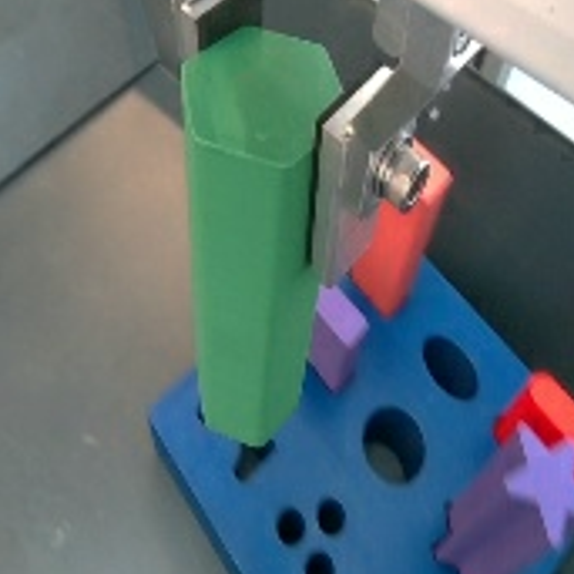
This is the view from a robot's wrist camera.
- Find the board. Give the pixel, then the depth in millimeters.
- (x=347, y=552), 325 mm
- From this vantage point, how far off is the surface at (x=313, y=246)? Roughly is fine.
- The estimated depth of the surface at (x=313, y=246) from the camera is 130 mm.
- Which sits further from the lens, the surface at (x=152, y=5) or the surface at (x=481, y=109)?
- Comparing how far the surface at (x=481, y=109) and the surface at (x=152, y=5) are from the camera, the farther is the surface at (x=152, y=5).
